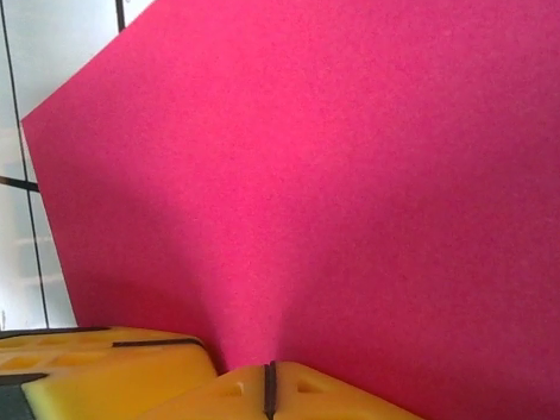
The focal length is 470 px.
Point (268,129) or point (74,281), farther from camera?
Of point (268,129) and point (74,281), the one sitting further away is point (74,281).
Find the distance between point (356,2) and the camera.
Relative to the camera, point (356,2) sits at a depth of 70 mm.
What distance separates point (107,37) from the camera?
Measured from the camera, point (107,37) is 126 mm away.
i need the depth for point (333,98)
The camera's distance to point (333,98) comes out to 76 mm.
